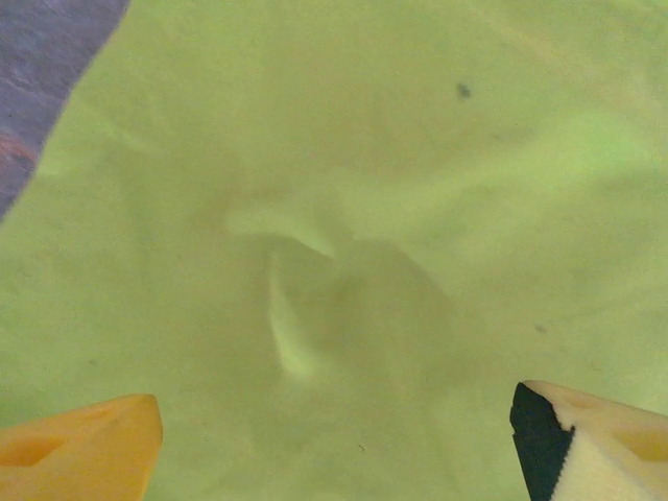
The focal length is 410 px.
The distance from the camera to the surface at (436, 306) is 17 centimetres.
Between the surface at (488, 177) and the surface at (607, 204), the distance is 5 centimetres.
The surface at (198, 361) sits 17 centimetres from the camera.
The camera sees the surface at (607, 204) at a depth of 16 centimetres.
